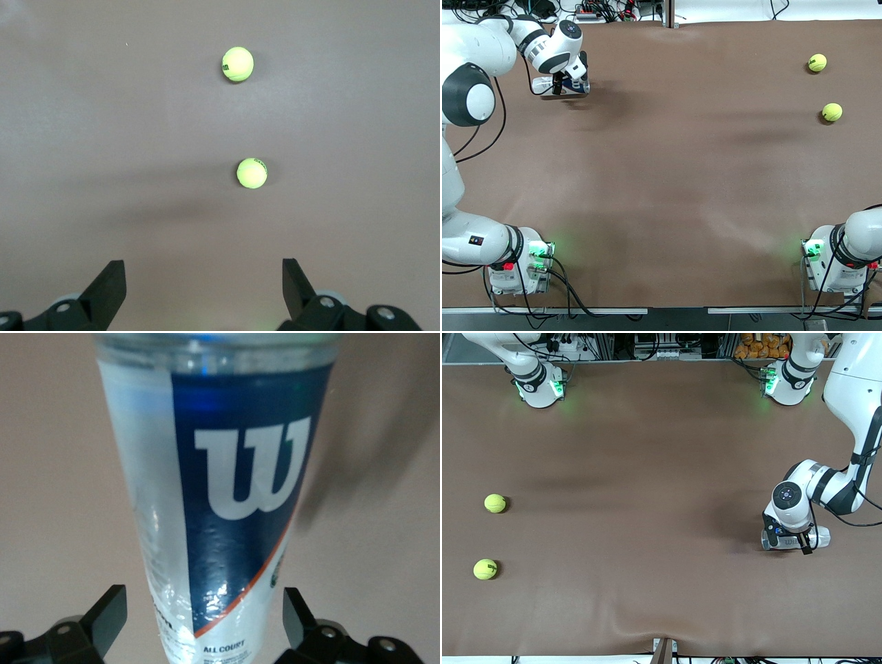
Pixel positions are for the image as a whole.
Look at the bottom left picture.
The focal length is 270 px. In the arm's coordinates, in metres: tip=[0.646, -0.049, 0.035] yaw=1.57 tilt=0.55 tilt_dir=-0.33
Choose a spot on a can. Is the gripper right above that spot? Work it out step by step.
Can: pixel (233, 491)
Spot straight below the gripper: (205, 602)
Gap right in the picture ≈ 0.021 m
Gap up in the picture ≈ 0.098 m
Picture right, in the arm's axes = (cos(yaw), sin(yaw)) = (cos(1.57), sin(1.57)) = (0.001, 1.000)
Picture up, in the arm's axes = (-sin(yaw), cos(yaw)) = (-1.000, 0.001)
Move = gap right * picture right + gap up * picture up = 0.021 * (0.001, 1.000) + 0.098 * (-1.000, 0.001) = (-0.098, 0.021) m
Target = tip + move = (0.646, -0.049) + (-0.098, 0.021) = (0.548, -0.028) m
Length of the move = sqrt((-0.098)^2 + 0.021^2) = 0.100 m
Lined up (within 0.02 m)? 0.100 >= 0.02, so no
